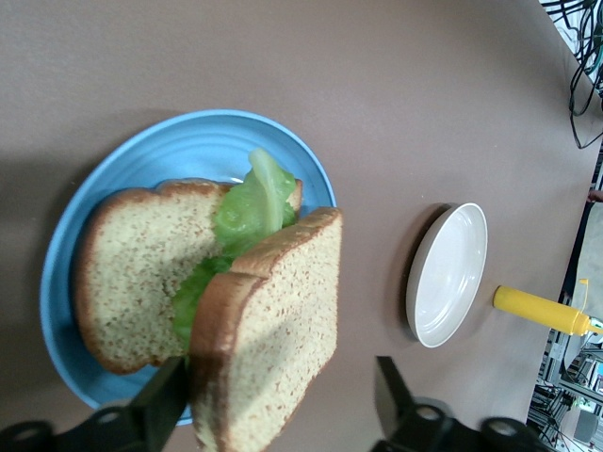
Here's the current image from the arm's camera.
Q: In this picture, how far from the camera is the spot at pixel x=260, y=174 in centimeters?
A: 19.6
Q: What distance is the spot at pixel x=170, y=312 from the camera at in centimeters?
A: 20.8
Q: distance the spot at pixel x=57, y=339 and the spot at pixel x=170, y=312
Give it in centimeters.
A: 5.5
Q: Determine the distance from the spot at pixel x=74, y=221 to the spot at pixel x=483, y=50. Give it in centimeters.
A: 49.7
